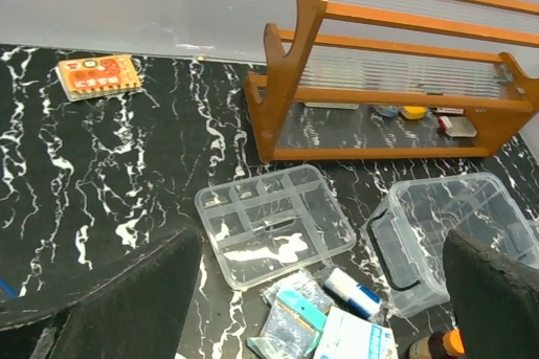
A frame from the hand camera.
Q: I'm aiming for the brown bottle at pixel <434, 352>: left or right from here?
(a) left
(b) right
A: b
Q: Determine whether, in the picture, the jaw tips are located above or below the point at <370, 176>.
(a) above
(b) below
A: b
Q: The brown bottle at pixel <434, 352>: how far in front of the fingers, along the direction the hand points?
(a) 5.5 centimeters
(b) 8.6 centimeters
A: b
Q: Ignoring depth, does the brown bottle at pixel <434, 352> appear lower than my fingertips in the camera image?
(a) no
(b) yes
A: b
